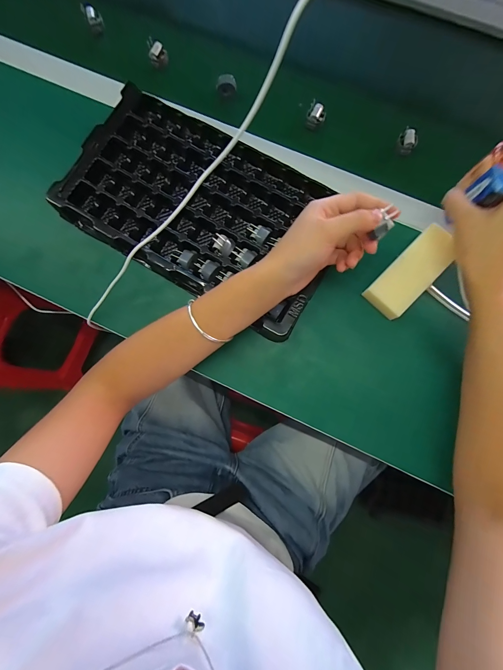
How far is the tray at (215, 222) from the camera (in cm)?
37.5
